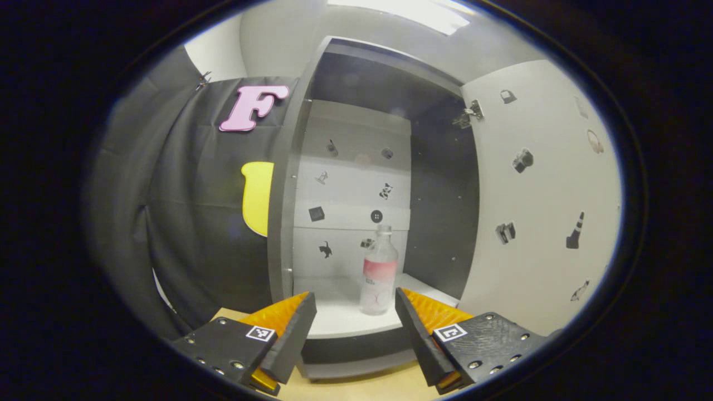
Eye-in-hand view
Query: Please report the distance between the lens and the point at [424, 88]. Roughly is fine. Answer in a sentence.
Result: The camera is separated from the point at [424, 88] by 33 centimeters.
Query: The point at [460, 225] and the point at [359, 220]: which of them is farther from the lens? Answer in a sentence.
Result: Comparing the point at [359, 220] and the point at [460, 225], the more distant object is the point at [359, 220].
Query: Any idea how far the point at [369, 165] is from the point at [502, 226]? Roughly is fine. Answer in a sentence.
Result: distance from the point at [369, 165] to the point at [502, 226] is roughly 40 centimeters
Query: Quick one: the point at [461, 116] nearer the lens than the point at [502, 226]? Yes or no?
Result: no
